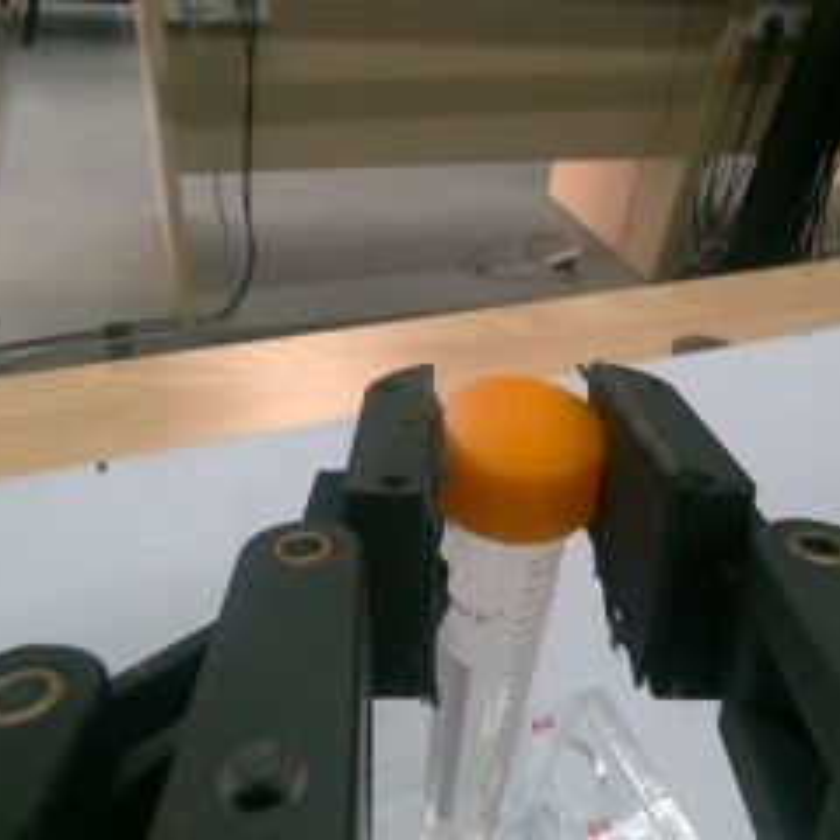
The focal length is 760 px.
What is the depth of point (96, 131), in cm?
243.3
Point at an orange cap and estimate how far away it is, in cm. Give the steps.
Location: (523, 432)
Edges: (449, 456), (599, 467)
Size in the image = sqrt((599 - 449)**2 + (467 - 456)**2) = 150 px
Physical size ~ 1.9 cm
Depth = focal length * physical size / size in the image = 760 * 1.9 / 150 = 9.6 cm
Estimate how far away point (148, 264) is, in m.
1.801
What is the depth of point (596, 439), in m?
0.102
